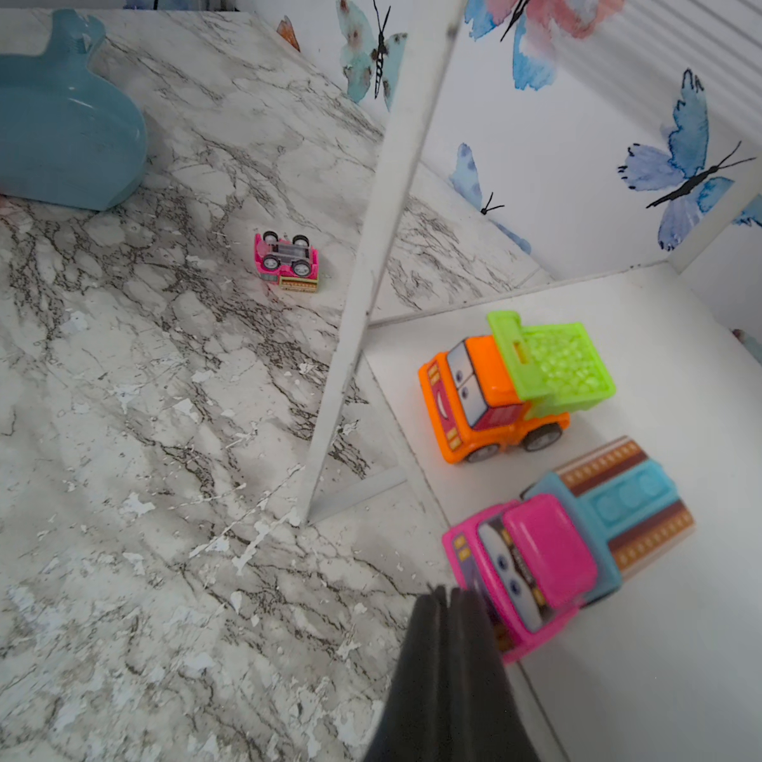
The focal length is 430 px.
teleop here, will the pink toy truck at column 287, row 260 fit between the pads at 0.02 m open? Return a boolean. false
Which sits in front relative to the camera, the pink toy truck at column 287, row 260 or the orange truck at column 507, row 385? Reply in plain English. The orange truck is the nearer one.
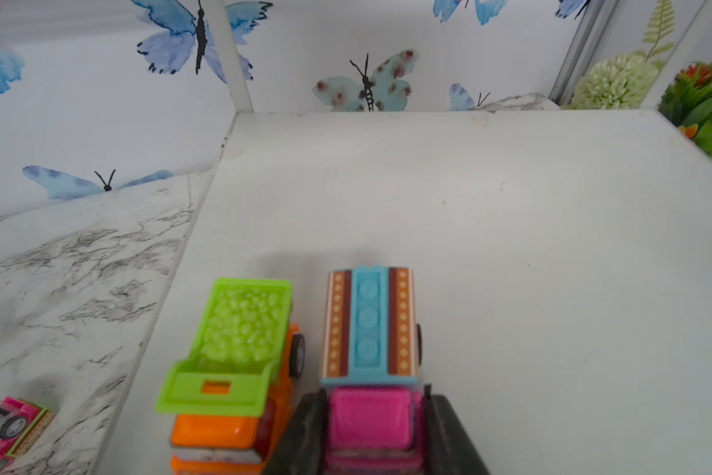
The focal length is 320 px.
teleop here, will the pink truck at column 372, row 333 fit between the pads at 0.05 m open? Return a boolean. true
